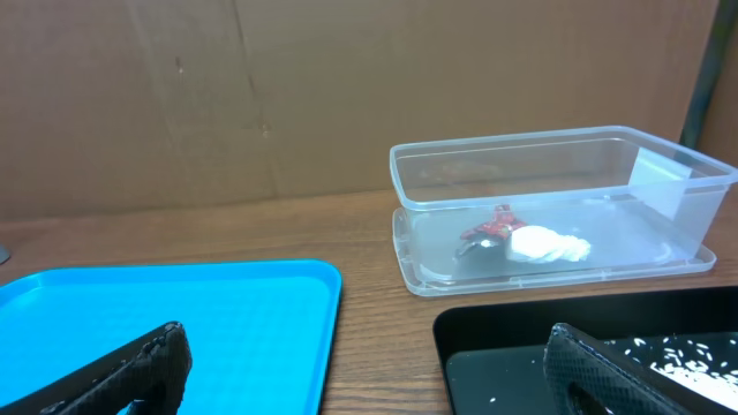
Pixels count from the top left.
Is the black tray located at (x=490, y=336) on the left or right of the gripper as seen in the photo? Tell me briefly.
Compared with the jaws, the black tray located at (x=490, y=336) is off to the right.
Would a 320 mm advance of the TCP along its approach vector fall short of the black tray located at (x=490, y=336)?
no
